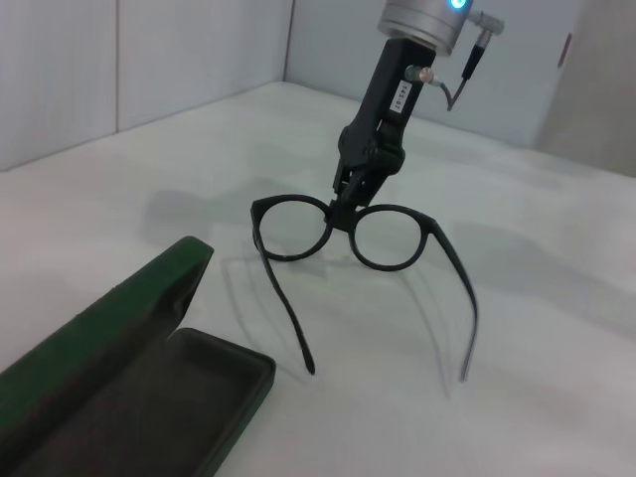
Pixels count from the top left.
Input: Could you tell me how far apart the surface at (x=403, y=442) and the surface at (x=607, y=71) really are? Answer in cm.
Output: About 67.3 cm, straight-line.
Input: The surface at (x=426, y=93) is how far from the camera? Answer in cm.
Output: It's roughly 88.1 cm from the lens.
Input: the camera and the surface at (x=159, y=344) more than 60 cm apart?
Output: No.
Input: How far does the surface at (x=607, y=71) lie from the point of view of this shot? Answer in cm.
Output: The surface at (x=607, y=71) sits about 80.6 cm away.
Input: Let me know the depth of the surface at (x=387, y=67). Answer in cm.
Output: Its depth is about 41.1 cm.
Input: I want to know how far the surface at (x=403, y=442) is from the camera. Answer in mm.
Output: Maybe 331 mm.
